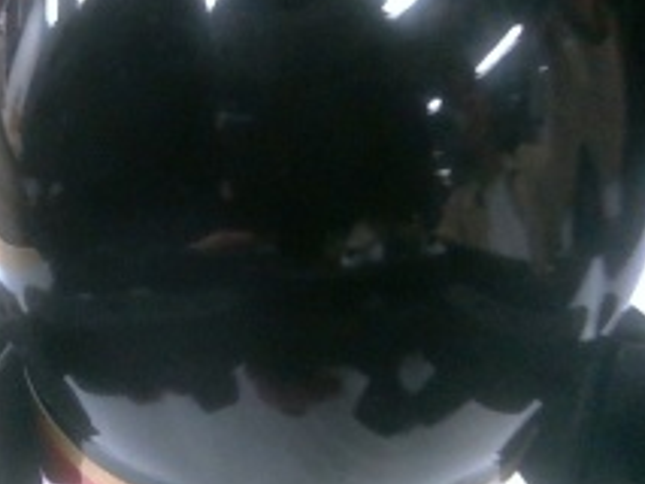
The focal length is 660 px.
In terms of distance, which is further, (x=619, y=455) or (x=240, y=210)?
(x=619, y=455)

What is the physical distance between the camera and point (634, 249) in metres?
0.069

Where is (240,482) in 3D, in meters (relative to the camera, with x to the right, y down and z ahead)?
(-0.009, 0.026, 0.069)

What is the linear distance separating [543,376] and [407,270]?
23mm

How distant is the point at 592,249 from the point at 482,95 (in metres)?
0.020

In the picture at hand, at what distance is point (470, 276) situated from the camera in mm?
59

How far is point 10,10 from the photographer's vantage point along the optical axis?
56mm

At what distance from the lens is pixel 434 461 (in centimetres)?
7.1

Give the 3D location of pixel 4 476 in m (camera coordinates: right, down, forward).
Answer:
(-0.040, 0.030, 0.077)

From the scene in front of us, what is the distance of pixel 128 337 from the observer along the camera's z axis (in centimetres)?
6.0

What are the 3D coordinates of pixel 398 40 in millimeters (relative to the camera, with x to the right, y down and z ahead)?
(5, -15, 51)

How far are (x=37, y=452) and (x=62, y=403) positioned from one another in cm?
2.0

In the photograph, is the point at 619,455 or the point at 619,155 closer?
the point at 619,155

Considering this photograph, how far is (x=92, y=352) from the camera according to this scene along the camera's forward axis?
0.204 ft

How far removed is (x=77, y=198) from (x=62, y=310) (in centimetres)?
1.3

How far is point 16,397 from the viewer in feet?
0.263

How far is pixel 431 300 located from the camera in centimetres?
5.9

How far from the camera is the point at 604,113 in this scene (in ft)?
0.201

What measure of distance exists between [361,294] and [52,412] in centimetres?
4.3

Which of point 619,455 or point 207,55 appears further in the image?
point 619,455
